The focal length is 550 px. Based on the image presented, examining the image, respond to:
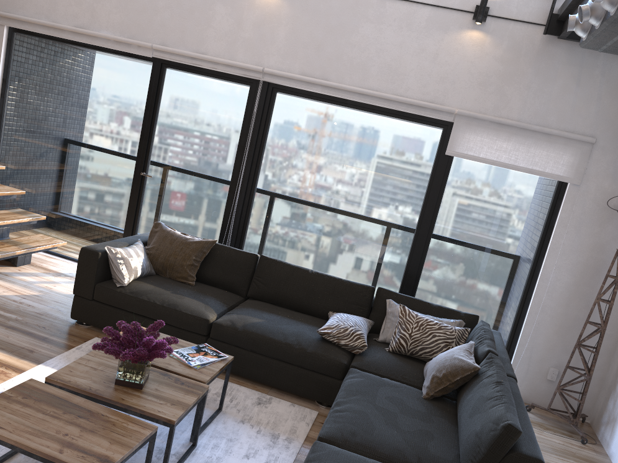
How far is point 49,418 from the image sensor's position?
7.25ft

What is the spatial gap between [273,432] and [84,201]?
3.24 meters

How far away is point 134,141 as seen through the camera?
5.09 metres

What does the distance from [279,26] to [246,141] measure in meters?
0.98

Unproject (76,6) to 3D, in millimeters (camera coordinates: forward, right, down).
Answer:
(5006, -2102, -2031)

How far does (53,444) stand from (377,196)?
3.21 metres

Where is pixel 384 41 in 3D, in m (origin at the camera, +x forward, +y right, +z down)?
(4.42, 0.60, -1.52)

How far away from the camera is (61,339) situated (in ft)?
12.1

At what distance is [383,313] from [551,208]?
157 cm

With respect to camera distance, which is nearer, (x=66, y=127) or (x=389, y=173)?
(x=389, y=173)

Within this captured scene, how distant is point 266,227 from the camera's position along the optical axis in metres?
4.91

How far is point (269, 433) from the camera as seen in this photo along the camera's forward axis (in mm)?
3124

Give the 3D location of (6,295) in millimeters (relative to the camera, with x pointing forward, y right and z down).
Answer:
(4197, -2312, 487)

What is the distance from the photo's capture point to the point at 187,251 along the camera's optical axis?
14.1 feet

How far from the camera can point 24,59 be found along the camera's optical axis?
5.27 metres

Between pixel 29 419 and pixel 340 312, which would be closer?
pixel 29 419

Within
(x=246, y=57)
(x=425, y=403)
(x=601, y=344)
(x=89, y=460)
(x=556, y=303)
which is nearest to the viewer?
(x=89, y=460)

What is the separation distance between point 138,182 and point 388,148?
2.32 m

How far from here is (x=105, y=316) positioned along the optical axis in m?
3.89

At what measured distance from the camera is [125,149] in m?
5.12

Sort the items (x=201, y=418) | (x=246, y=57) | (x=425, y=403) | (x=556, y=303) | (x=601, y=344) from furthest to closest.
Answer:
(x=246, y=57)
(x=556, y=303)
(x=601, y=344)
(x=425, y=403)
(x=201, y=418)

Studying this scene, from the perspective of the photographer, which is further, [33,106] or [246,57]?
[33,106]

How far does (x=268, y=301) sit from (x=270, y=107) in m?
1.68
